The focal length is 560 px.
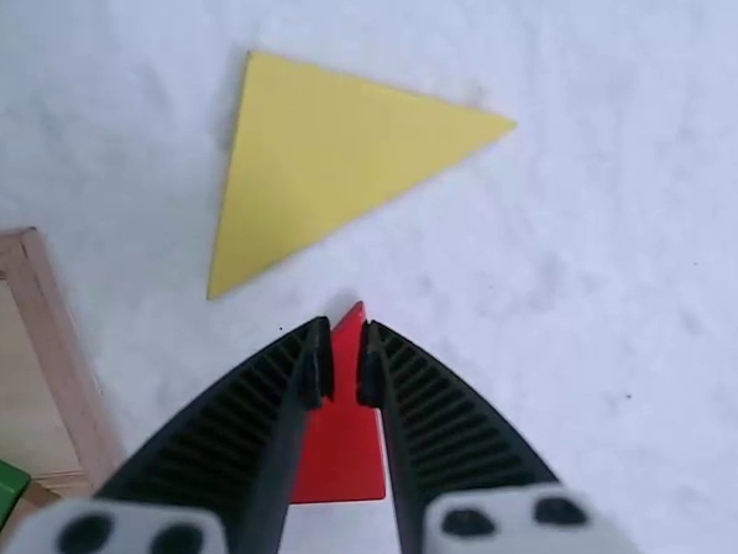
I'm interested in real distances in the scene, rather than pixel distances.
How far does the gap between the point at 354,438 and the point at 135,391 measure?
7.4 centimetres

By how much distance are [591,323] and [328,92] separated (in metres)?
0.101

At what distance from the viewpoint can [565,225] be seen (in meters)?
0.157

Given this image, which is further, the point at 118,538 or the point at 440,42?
the point at 440,42

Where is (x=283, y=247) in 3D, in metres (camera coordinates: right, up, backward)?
(-0.025, 0.008, -0.162)

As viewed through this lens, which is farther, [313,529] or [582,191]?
[313,529]

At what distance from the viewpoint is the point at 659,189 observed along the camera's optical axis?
5.99 inches

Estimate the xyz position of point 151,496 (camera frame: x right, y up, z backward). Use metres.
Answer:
(-0.032, -0.032, -0.083)

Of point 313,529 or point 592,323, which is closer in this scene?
point 592,323

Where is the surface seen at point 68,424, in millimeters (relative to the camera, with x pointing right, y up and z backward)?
(-101, -50, -189)

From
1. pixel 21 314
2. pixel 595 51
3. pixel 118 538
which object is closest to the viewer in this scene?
pixel 118 538

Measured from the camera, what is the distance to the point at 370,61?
14.6 cm

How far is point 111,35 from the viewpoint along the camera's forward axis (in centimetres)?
14.9

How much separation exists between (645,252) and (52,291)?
0.177 meters

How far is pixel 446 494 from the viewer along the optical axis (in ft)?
0.277

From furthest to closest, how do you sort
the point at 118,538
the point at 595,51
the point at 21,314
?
the point at 21,314
the point at 595,51
the point at 118,538

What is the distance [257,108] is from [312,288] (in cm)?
5.4

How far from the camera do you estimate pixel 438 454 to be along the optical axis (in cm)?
9.3

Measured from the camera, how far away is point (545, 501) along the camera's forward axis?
0.262ft

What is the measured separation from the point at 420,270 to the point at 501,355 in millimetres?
37

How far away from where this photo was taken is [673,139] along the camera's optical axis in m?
0.147

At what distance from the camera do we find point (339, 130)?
0.149 m
